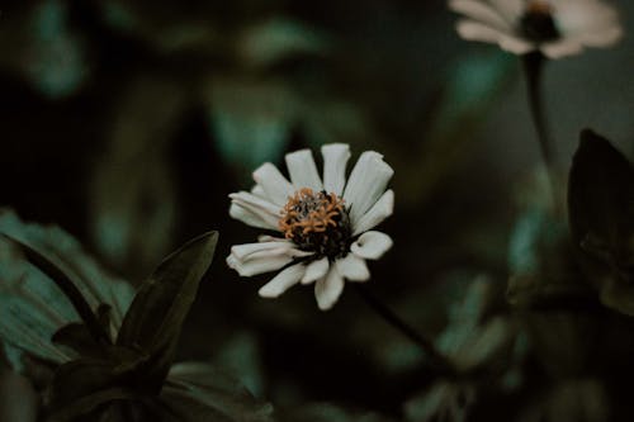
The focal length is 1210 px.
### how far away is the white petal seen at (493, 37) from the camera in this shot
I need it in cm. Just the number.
34.7

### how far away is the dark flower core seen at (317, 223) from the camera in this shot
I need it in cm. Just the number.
30.4

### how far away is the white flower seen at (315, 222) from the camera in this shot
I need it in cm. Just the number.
30.3

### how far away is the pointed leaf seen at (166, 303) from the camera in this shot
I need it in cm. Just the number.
29.1

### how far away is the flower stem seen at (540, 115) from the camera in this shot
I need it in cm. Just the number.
36.4

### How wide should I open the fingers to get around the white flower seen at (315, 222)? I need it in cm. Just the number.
4.7

